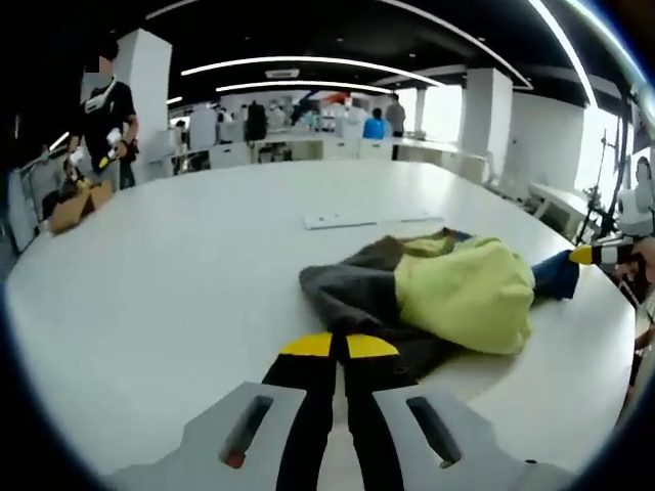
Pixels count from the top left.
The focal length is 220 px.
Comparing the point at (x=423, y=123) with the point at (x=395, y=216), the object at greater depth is the point at (x=423, y=123).
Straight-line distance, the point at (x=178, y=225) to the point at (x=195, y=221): 41 mm.
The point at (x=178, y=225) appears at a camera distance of 356 mm.
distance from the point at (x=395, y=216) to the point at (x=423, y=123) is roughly 6052 mm
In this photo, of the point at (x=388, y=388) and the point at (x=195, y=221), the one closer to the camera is the point at (x=388, y=388).
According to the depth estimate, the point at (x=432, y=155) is 2654 mm from the camera.
